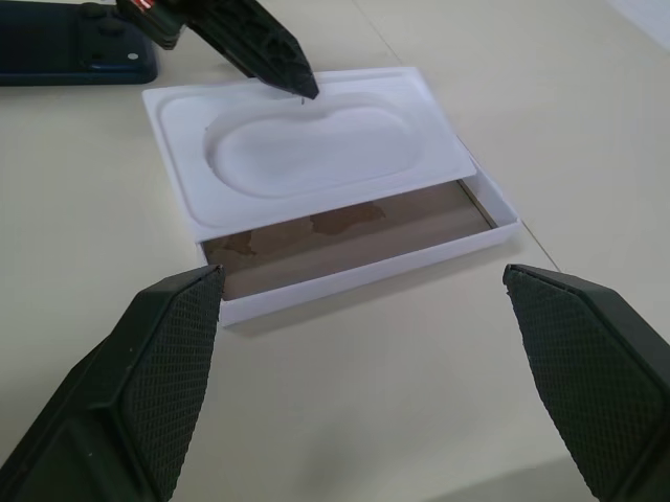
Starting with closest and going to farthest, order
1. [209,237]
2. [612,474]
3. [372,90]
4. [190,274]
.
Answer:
1. [612,474]
2. [190,274]
3. [209,237]
4. [372,90]

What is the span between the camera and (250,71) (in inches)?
8.65

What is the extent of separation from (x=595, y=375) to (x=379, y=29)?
35.6 centimetres

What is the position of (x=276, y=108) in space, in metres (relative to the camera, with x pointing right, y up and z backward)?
(-0.029, 0.079, -0.228)

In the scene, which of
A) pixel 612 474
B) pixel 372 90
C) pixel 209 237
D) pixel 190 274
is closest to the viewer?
pixel 612 474

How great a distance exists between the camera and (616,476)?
0.063 meters

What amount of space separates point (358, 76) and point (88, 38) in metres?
0.178

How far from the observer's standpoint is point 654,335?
64mm

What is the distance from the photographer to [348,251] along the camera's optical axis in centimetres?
21.3

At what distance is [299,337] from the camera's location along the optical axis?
18.2 cm

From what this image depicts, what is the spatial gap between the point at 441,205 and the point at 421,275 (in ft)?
0.176

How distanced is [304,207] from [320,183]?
0.021 meters

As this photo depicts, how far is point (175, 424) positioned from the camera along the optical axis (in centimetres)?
7.0

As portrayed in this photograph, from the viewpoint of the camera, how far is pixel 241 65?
220 mm

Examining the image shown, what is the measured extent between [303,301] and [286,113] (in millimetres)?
108

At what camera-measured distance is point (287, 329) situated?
0.599 feet

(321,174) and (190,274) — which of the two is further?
(321,174)

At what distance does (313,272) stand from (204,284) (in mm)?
120

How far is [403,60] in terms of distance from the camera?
331 millimetres

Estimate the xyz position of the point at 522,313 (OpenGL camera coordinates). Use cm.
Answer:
(4.4, -1.4, -9.3)

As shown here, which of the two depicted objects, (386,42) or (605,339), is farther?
(386,42)

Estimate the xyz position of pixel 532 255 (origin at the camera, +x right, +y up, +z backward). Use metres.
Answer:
(0.115, -0.003, -0.232)

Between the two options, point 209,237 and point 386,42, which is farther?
point 386,42
